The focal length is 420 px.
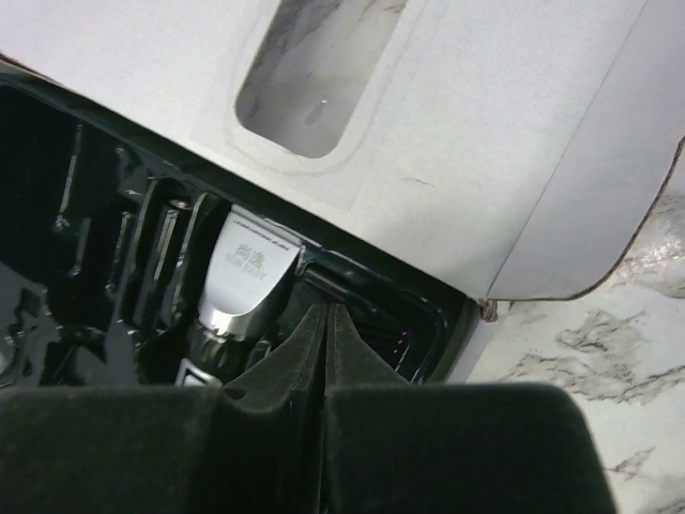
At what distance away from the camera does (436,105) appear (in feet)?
0.469

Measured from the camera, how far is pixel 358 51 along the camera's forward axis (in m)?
0.197

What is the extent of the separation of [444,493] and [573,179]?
0.120m

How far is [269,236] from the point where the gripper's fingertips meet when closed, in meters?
0.057

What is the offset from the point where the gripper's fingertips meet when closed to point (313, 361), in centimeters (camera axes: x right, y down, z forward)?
(-0.1, 0.3, -5.5)

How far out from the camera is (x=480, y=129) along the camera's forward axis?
139mm

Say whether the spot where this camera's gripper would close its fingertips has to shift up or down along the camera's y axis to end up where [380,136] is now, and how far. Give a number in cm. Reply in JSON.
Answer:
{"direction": "up", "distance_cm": 6.3}

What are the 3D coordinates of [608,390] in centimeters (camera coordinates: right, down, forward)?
(11.9, 5.9, 18.7)

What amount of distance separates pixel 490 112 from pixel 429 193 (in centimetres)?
3.3

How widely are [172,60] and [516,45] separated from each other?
5.13 inches

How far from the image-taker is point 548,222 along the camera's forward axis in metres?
0.127

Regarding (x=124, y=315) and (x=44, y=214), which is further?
(x=44, y=214)

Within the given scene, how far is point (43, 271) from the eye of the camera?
0.236 m

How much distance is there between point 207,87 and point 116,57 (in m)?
0.047

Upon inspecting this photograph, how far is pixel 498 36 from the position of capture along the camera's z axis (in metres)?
0.138

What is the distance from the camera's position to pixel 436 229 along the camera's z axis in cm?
14.3

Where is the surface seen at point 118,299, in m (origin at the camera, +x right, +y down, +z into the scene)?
(-0.114, 0.020, 0.209)

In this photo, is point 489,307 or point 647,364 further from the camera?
point 647,364

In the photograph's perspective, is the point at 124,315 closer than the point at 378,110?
No

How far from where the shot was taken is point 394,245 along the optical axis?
14.7 cm

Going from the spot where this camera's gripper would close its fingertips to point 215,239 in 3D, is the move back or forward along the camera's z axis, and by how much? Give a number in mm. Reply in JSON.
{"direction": "forward", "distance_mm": 47}

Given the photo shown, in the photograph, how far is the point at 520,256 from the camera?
13.3cm

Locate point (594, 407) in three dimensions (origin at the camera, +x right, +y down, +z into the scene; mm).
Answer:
(114, 68, 191)

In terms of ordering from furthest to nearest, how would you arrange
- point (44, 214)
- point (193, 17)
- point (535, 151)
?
point (44, 214)
point (193, 17)
point (535, 151)

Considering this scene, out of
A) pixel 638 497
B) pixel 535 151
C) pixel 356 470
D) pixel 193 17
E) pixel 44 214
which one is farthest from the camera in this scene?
pixel 44 214

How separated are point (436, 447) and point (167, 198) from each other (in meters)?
0.188
